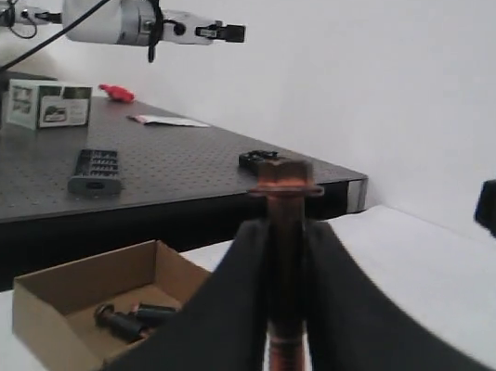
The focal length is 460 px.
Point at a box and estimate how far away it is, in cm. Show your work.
Pixel: (41, 103)
Edges: (47, 127), (51, 80)
Apparent size = sqrt((51 - 47)^2 + (127 - 80)^2) = 47 px
Physical size: about 10.1 cm
Depth = focal length * physical size / apparent size = 460 * 10.1 / 47 = 98.9 cm
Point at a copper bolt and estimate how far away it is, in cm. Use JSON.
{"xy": [286, 182], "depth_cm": 11.9}
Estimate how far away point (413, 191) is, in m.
0.911
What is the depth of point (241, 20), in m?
1.249
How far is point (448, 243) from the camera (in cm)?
78.9
